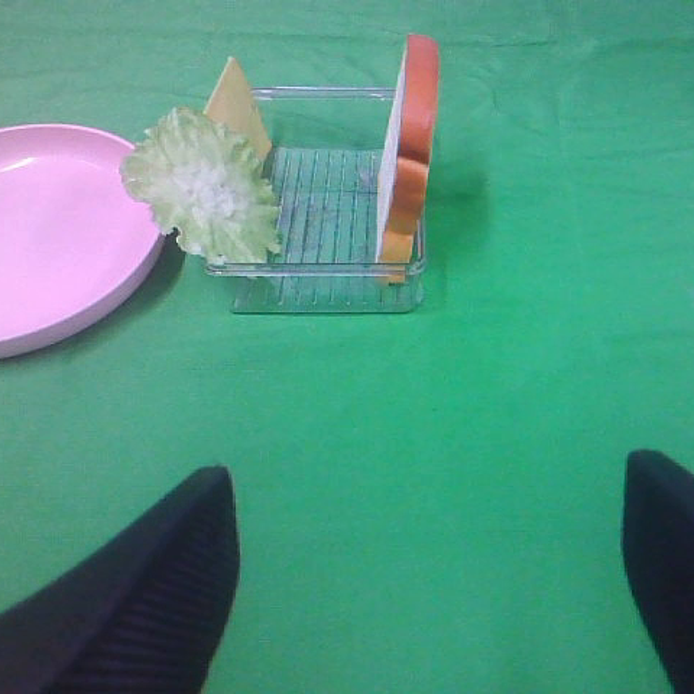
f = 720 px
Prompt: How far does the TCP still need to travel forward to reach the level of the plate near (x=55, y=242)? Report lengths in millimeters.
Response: 374 mm in the pointing direction.

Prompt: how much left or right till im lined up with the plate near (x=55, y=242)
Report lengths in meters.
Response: Close to 0.235 m to the left.

